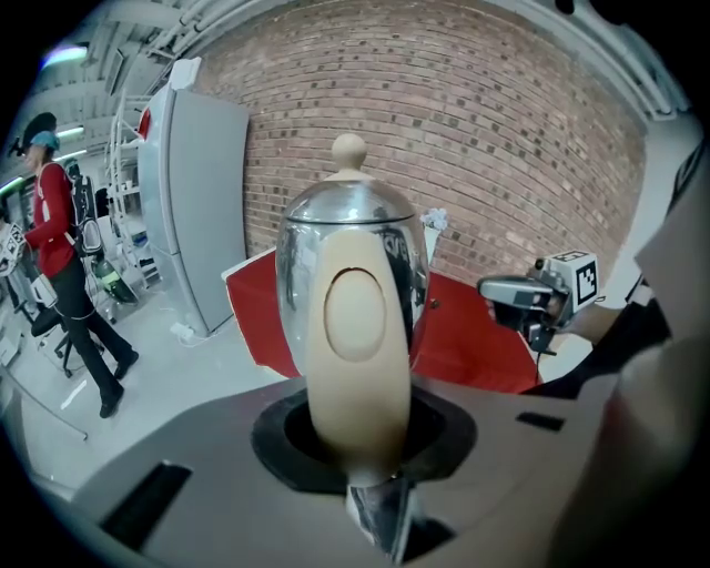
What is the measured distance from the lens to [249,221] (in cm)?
110.0

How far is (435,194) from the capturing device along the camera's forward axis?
72.4cm

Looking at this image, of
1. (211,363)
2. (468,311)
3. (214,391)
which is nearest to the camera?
(468,311)

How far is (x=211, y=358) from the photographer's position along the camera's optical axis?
2.859 feet

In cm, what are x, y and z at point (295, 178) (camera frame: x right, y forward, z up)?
(-36.4, 86.7, 63.3)

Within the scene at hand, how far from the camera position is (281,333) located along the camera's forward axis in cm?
52.3

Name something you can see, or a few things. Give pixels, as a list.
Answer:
- cream handle [357,333]

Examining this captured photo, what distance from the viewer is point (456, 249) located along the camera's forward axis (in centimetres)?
81.5

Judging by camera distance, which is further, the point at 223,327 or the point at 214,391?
the point at 223,327

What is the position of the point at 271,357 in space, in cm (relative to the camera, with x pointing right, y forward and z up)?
(-36.4, 63.4, -31.3)

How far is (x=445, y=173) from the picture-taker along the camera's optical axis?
66.3 centimetres

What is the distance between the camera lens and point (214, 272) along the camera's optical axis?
936mm

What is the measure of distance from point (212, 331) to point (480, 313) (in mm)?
1711

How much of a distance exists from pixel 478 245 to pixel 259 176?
4.619 ft

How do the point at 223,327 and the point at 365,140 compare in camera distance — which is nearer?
the point at 365,140

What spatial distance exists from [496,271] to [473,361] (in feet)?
2.16

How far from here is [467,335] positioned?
50.7cm

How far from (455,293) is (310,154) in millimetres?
1071
